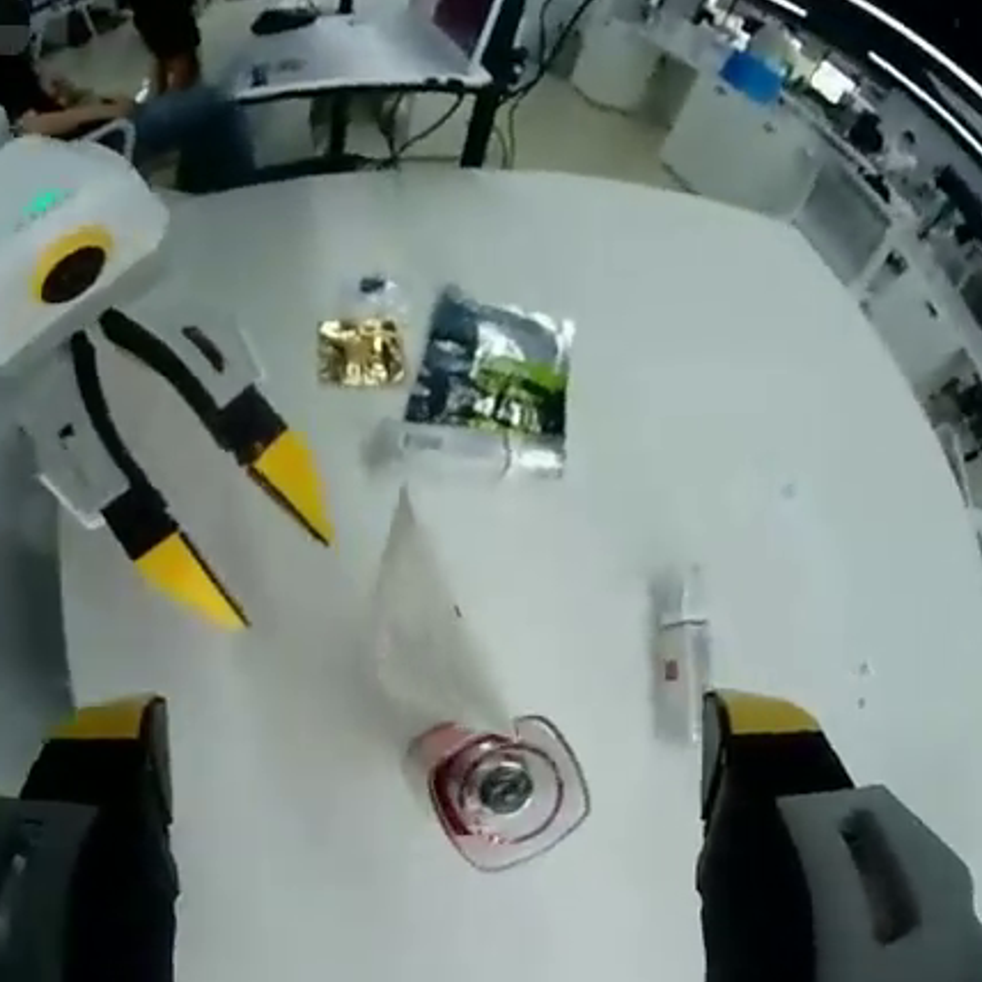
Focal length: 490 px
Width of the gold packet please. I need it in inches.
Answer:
approximately 2.5 in
